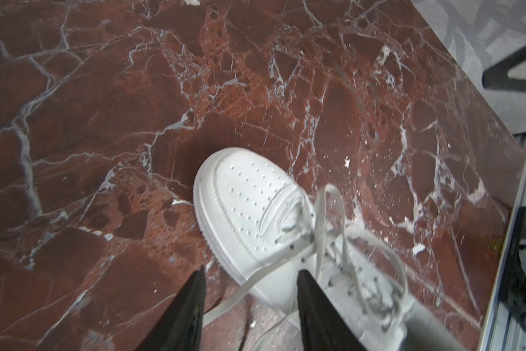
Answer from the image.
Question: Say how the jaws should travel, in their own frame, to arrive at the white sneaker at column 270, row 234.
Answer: 0.017 metres right, 0.042 metres down, 0.070 metres forward.

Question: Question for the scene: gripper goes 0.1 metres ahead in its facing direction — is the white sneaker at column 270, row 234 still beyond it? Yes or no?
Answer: No.

